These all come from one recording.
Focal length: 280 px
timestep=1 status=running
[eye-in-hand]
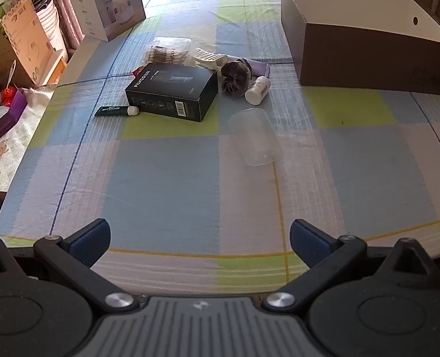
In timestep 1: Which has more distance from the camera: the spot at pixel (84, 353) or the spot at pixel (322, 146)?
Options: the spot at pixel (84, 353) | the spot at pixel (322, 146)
the spot at pixel (322, 146)
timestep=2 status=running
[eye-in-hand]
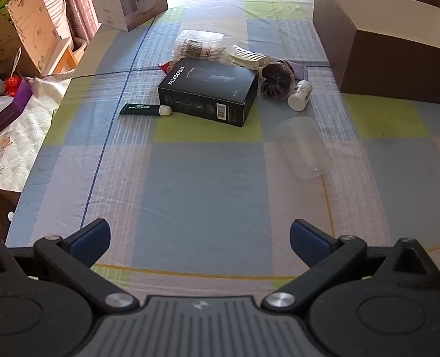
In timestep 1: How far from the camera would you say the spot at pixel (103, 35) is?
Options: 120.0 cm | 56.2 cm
56.2 cm
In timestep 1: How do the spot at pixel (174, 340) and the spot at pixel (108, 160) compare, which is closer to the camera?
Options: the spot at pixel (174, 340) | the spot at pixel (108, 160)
the spot at pixel (174, 340)
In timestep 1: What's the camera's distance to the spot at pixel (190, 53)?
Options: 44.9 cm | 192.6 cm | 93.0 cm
44.9 cm
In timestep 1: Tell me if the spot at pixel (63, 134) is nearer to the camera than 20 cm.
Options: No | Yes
No
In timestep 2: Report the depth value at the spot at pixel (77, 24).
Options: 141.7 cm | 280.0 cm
141.7 cm
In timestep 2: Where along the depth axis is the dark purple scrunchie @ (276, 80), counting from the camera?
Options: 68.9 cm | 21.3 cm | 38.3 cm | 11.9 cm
38.3 cm
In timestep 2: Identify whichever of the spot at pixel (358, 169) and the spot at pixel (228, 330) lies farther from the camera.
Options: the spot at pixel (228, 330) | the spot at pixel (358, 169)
the spot at pixel (358, 169)
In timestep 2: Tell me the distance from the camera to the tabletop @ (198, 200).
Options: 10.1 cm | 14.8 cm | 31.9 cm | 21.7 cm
31.9 cm
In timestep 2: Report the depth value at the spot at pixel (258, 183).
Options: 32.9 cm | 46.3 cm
32.9 cm
